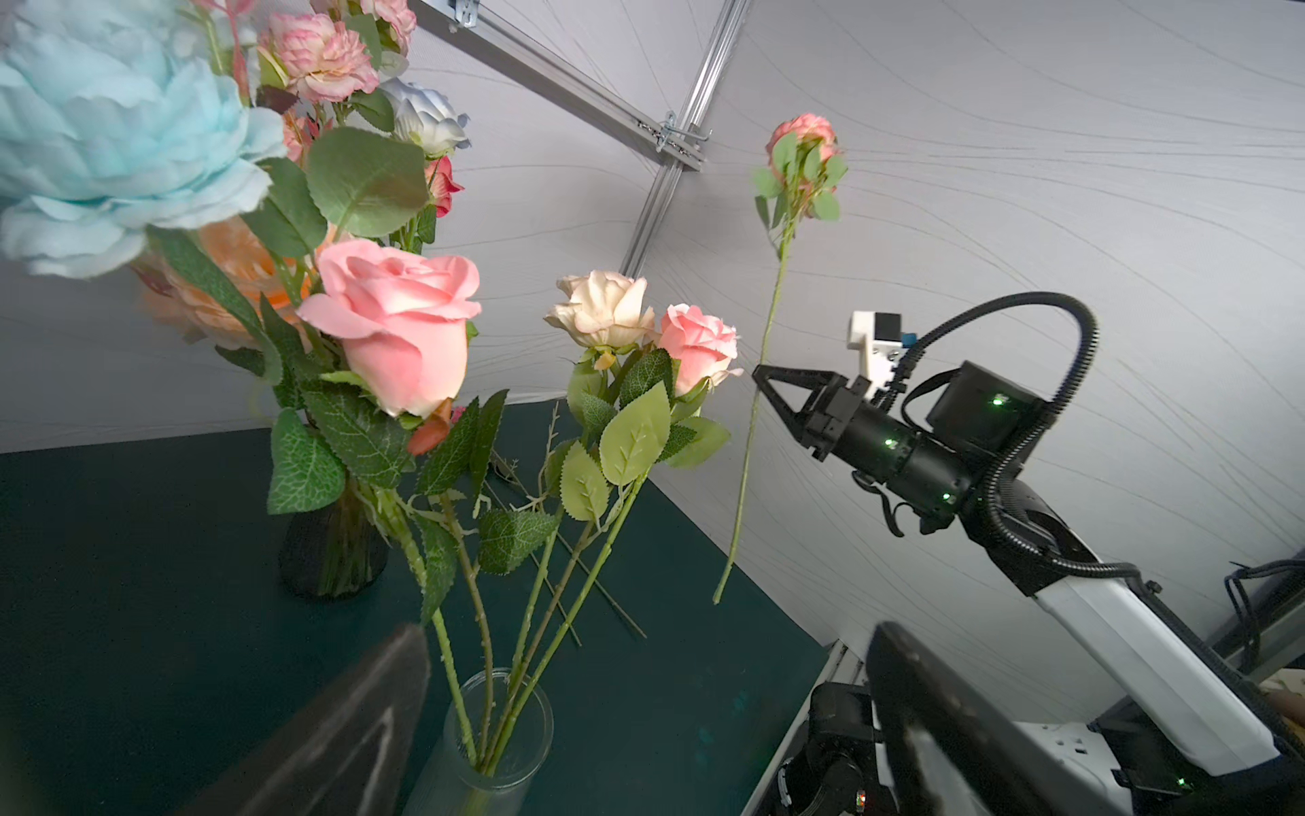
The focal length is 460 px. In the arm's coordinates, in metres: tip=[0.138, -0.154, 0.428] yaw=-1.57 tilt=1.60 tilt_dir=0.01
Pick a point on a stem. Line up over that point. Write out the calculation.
Stem: pixel (510, 721)
Where the gripper would land: below the image
Gap right in the image ≈ 0.014 m
Gap up in the image ≈ 0.122 m
Image right, in the arm's axes = (cos(yaw), sin(yaw)) = (cos(-1.57), sin(-1.57)) = (0.001, -1.000)
Image up, in the arm's axes = (-sin(yaw), cos(yaw)) = (1.000, 0.001)
Move = gap right × image right + gap up × image up = 0.014 × (0.001, -1.000) + 0.122 × (1.000, 0.001) = (0.122, -0.014) m
New position = tip + move = (0.138, -0.154) + (0.122, -0.014) = (0.260, -0.168) m
Distance to move = √(0.122² + (-0.014)²) = 0.123 m
Already lined up (within 0.02 m)? 0.123 ≥ 0.02, so no
